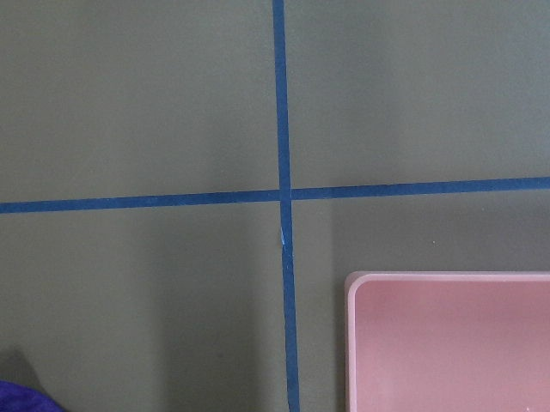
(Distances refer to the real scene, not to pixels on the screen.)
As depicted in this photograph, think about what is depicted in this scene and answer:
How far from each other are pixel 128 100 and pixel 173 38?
7.1 cm

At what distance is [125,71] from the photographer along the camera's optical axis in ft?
1.213

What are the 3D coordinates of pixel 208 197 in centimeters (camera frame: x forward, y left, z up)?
(36.0, 6.1, 0.6)

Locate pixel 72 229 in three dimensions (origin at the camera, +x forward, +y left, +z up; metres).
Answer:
(0.366, 0.188, -0.023)

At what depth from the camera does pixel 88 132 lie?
1.212 ft

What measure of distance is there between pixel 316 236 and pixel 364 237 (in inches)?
1.66

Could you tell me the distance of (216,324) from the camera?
354mm

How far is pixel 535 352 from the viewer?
32.3 centimetres

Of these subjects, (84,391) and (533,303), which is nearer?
(533,303)

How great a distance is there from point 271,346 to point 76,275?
0.623ft

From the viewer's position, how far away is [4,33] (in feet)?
1.245

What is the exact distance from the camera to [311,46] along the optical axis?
0.360 metres

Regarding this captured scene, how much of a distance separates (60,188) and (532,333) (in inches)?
16.93

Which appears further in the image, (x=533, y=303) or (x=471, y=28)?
(x=471, y=28)

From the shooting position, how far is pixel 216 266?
35.6 centimetres

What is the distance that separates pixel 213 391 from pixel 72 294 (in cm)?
15.6

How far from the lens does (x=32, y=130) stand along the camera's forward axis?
373mm

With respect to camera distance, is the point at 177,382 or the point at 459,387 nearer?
the point at 459,387

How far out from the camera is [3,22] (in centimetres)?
38.0

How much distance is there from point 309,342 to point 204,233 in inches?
5.28

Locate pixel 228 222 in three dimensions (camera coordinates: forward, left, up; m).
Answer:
(0.357, 0.043, -0.016)
